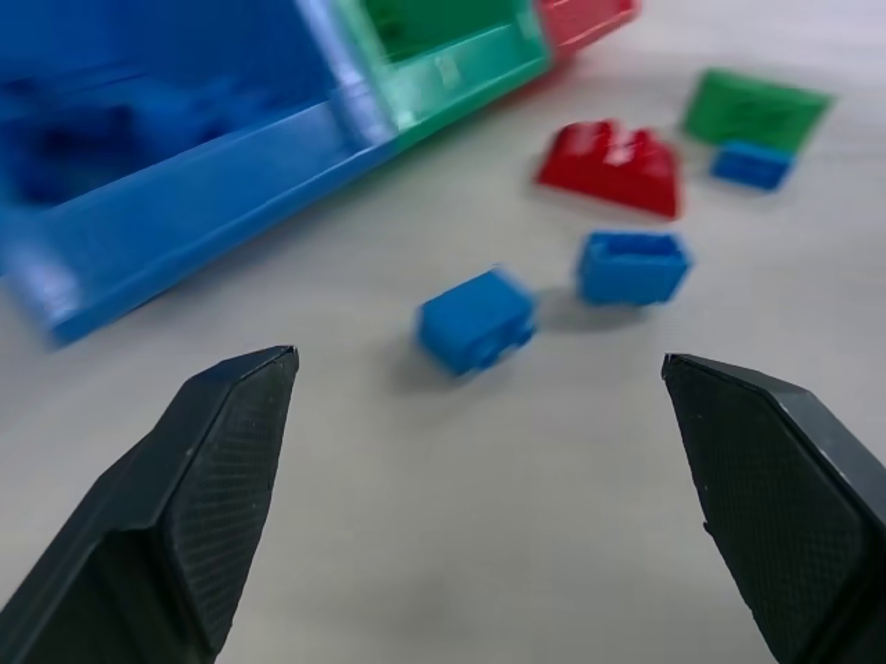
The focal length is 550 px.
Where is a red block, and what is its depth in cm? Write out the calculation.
Pixel: (583, 165)
Edge pixels: (553, 145), (677, 179)
Span in the image = √((677 − 553)² + (179 − 145)²) = 129 px
Real span ≈ 5.2 cm
Depth = focal length × real span / span in the image = 550 × 5.2 / 129 = 22.2 cm
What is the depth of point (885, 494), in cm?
5.9
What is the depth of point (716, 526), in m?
0.083
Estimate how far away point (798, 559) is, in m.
0.066
